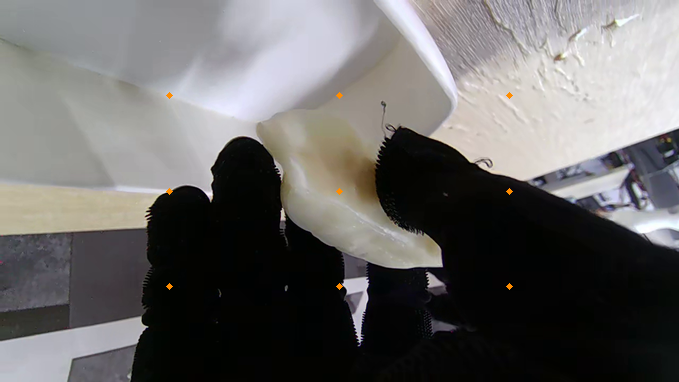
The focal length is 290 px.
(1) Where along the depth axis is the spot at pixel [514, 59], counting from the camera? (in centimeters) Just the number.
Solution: 19.5
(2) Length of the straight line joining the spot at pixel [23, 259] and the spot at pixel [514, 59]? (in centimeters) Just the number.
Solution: 45.2
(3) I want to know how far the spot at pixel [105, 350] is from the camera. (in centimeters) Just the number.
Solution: 28.4
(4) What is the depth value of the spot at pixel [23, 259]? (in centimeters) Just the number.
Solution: 27.0
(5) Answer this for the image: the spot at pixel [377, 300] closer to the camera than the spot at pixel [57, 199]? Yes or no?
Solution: Yes.
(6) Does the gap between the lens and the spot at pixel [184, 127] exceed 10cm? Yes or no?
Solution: Yes.
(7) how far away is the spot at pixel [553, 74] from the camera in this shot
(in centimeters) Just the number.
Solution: 22.8
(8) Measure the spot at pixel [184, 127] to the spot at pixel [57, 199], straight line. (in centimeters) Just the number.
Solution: 16.3
